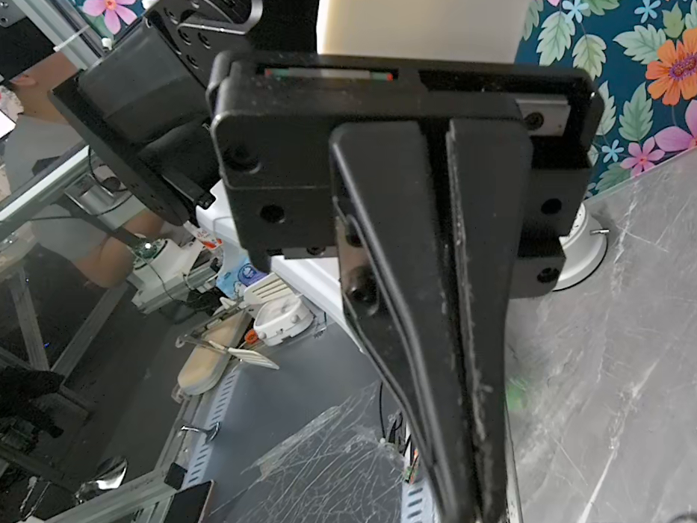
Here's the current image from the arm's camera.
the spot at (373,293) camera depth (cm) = 14.3
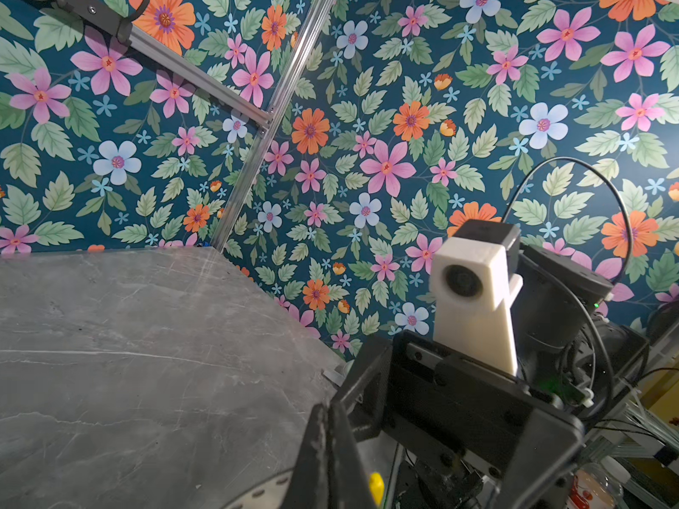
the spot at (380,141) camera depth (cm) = 75.1
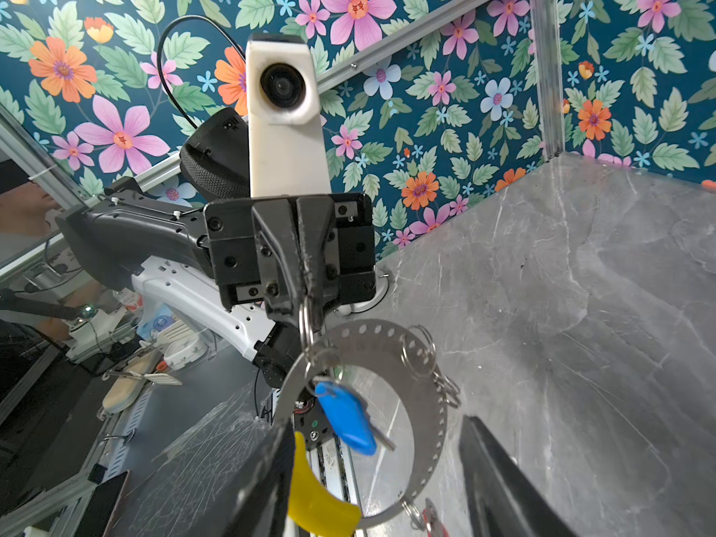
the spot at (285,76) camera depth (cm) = 15.4
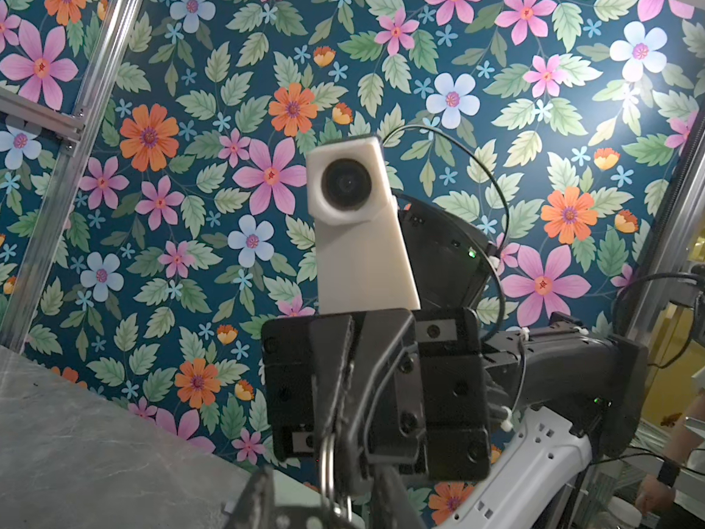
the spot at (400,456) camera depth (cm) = 16.2
